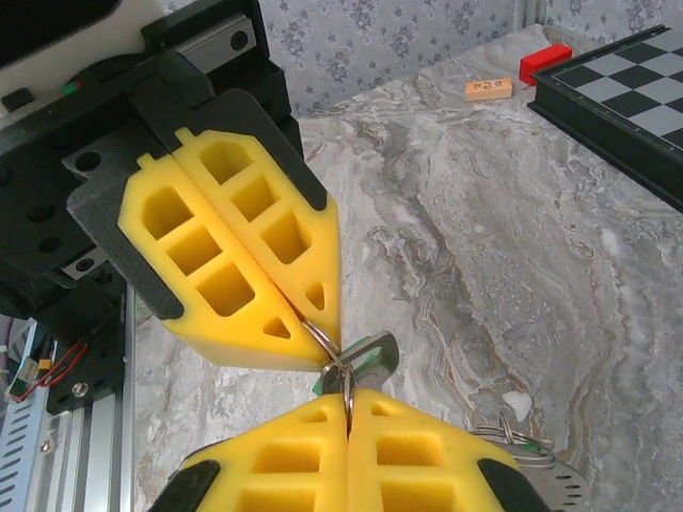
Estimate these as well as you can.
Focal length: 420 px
- proximity winner the surface at x=320, y=249 vs the surface at x=606, y=282: surface at x=320, y=249
- camera depth of the surface at x=90, y=69 (inches): 4.4
- depth gap the surface at x=583, y=159 vs the surface at x=28, y=282 (inches): 3.9
- the surface at x=190, y=286 observed depth (inches): 3.7
- real distance the surface at x=606, y=282 to the surface at x=190, y=286 (inches): 14.0
- the surface at x=352, y=309 z distance from camera (inches): 15.2
